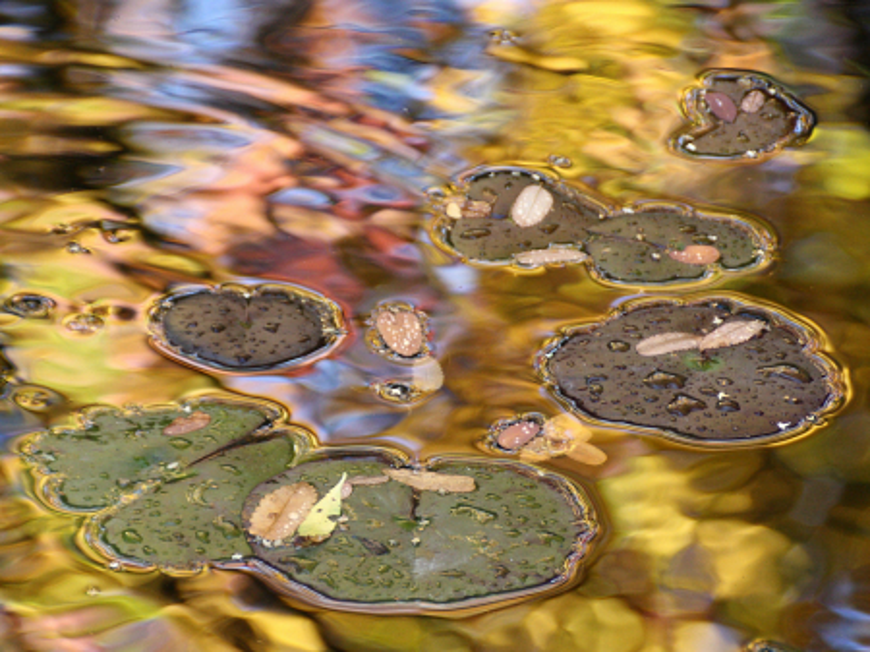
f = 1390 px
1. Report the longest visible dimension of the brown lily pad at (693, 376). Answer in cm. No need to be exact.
14 centimetres
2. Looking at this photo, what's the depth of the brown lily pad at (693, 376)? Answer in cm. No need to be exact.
64 centimetres
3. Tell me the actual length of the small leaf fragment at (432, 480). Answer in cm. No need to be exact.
4 centimetres
